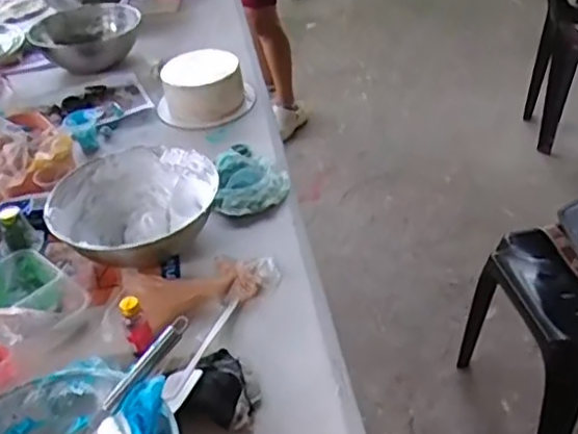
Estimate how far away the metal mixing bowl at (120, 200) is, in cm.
100.7
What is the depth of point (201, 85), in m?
1.26
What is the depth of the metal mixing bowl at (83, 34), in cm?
154.4
